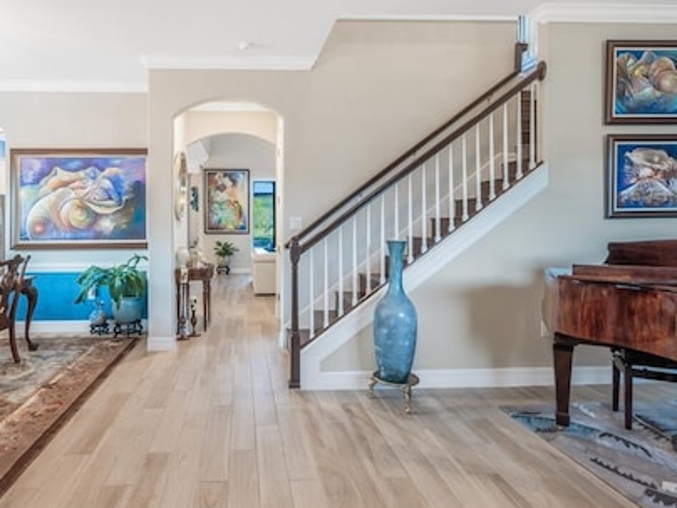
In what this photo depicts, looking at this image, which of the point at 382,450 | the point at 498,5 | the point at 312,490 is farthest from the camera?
the point at 498,5

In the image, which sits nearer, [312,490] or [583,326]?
[312,490]

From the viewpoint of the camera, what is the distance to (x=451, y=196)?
467cm

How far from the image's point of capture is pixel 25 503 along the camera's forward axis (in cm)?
220

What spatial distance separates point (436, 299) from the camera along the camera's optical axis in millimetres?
4317

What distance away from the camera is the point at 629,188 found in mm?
4523

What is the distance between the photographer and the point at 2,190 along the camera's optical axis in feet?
23.0

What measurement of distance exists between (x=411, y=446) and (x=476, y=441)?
0.41 meters

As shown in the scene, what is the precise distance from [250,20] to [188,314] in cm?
347

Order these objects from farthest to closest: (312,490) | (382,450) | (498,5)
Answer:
(498,5) > (382,450) > (312,490)

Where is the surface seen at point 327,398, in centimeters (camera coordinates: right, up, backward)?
(-10, -108, -389)

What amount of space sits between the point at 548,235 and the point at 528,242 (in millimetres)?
174

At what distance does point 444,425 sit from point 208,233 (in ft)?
31.4

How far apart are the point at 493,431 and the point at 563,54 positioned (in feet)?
9.98

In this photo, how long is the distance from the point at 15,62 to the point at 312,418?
448cm

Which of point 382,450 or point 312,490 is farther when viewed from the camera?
point 382,450

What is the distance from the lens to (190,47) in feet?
14.5

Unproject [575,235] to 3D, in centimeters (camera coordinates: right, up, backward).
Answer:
(188, 16, -449)

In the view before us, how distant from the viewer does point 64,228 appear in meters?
5.59

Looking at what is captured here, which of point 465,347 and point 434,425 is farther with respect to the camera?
point 465,347

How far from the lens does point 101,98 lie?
557cm

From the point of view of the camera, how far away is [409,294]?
427 cm

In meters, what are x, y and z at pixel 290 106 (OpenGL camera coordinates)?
(-0.49, 1.44, -4.91)
